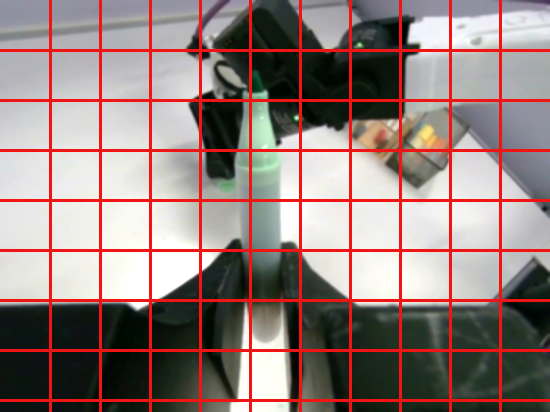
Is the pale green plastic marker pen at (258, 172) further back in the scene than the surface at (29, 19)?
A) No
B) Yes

A)

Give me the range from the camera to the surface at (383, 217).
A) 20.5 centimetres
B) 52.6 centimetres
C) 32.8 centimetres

B)

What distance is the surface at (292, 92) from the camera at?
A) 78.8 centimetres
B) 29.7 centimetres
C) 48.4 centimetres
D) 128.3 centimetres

B)

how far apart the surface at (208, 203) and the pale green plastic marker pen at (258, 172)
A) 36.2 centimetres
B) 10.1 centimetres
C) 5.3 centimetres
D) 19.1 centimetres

A)

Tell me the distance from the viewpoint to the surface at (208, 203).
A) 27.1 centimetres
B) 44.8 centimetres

B)

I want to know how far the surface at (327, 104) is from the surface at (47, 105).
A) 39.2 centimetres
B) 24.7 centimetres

A)

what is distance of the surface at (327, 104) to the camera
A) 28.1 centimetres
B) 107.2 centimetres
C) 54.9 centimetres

A)

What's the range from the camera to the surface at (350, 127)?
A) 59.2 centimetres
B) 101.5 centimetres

A)

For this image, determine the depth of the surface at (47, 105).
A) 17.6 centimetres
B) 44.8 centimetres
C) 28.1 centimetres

B)

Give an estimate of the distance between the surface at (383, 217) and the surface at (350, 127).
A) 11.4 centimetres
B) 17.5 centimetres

B)

